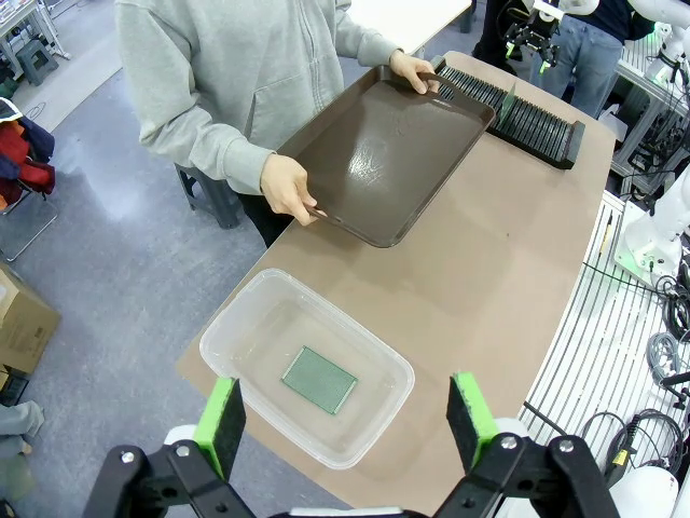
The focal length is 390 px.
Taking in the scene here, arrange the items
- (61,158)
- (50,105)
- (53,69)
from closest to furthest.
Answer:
1. (61,158)
2. (50,105)
3. (53,69)

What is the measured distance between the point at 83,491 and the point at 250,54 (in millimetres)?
1903

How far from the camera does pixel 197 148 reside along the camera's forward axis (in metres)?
0.611

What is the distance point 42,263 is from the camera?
181.6 centimetres

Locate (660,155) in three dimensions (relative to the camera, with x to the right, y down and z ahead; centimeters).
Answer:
(182.6, -62.5, 166.2)

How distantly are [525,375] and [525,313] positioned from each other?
12.6cm

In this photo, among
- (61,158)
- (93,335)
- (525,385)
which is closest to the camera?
(525,385)

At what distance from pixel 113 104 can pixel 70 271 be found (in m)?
1.399

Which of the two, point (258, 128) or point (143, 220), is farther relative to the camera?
point (143, 220)

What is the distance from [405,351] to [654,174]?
200.4cm

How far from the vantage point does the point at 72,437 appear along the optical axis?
1395 millimetres

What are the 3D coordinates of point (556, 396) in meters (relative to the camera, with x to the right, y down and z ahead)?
(0.486, 0.306, 0.770)

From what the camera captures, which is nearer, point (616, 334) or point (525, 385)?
point (525, 385)

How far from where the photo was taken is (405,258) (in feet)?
2.573

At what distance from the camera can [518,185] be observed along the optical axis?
2.809ft

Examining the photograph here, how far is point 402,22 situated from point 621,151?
1.454m

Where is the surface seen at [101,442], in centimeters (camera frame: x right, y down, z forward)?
(-111.8, 82.1, 139.7)

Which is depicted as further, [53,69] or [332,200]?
[53,69]

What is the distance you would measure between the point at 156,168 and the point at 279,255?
5.531 feet

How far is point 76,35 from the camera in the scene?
309.2 centimetres

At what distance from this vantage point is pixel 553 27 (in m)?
0.750

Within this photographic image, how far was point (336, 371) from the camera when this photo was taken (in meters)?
0.686

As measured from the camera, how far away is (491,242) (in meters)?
0.793
